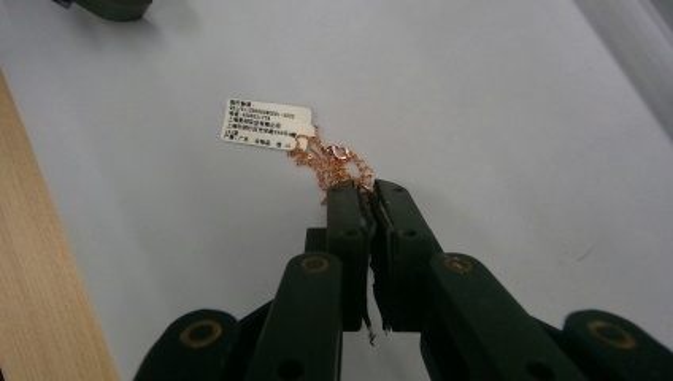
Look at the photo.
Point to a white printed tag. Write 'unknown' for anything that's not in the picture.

(264, 123)

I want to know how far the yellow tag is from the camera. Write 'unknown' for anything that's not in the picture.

unknown

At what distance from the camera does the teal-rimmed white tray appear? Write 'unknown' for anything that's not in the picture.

unknown

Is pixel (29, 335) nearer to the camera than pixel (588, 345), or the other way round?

pixel (588, 345)

